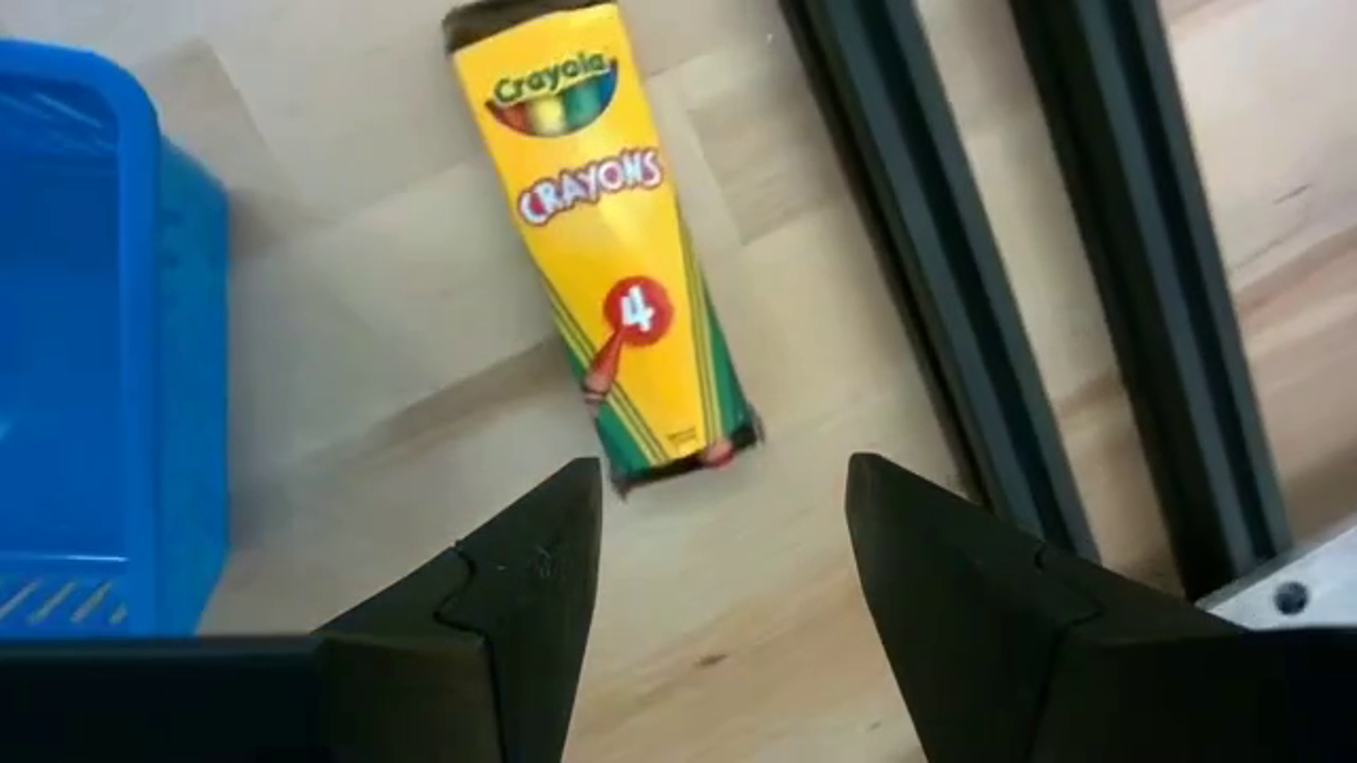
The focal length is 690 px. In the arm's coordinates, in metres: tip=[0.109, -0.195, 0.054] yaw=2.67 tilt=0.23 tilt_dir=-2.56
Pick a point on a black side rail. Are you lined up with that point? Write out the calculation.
Black side rail: at (997, 276)
Where the gripper would land: (699, 427)
Gap right in the image ≈ 0.074 m
Gap up in the image ≈ 0.034 m
Image right, in the arm's axes = (cos(yaw), sin(yaw)) = (cos(2.67), sin(2.67)) = (-0.891, 0.454)
Image up, in the arm's axes = (-sin(yaw), cos(yaw)) = (-0.454, -0.891)
Move = gap right × image right + gap up × image up = 0.074 × (-0.891, 0.454) + 0.034 × (-0.454, -0.891) = (-0.081, 0.003) m
Goal = tip + move = (0.109, -0.195) + (-0.081, 0.003) = (0.028, -0.192) m
Length of the move = √((-0.081)² + 0.003²) = 0.081 m
Lined up (within 0.02 m)? 0.081 ≥ 0.02, so no
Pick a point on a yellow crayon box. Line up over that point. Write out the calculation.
Yellow crayon box: at (605, 234)
Where the gripper would land: (699, 427)
Gap right in the image ≈ -0.021 m
Gap up in the image ≈ 0.043 m
Image right, in the arm's axes = (cos(yaw), sin(yaw)) = (cos(2.67), sin(2.67)) = (-0.891, 0.454)
Image up, in the arm's axes = (-sin(yaw), cos(yaw)) = (-0.454, -0.891)
Move = gap right × image right + gap up × image up = -0.021 × (-0.891, 0.454) + 0.043 × (-0.454, -0.891) = (-0.001, -0.048) m
Goal = tip + move = (0.109, -0.195) + (-0.001, -0.048) = (0.108, -0.243) m
Length of the move = √((-0.001)² + (-0.048)²) = 0.048 m
Lined up already (within 0.02 m)? 0.048 ≥ 0.02, so no
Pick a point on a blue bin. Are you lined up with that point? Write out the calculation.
Blue bin: at (87, 338)
Where the gripper would land: (699, 427)
Gap right in the image ≈ -0.134 m
Gap up in the image ≈ 0.021 m
Image right, in the arm's axes = (cos(yaw), sin(yaw)) = (cos(2.67), sin(2.67)) = (-0.891, 0.454)
Image up, in the arm's axes = (-sin(yaw), cos(yaw)) = (-0.454, -0.891)
Move = gap right × image right + gap up × image up = -0.134 × (-0.891, 0.454) + 0.021 × (-0.454, -0.891) = (0.110, -0.080) m
Goal = tip + move = (0.109, -0.195) + (0.110, -0.080) = (0.219, -0.275) m
Length of the move = √(0.110² + (-0.080)²) = 0.136 m
Lined up (within 0.02 m)? 0.136 ≥ 0.02, so no
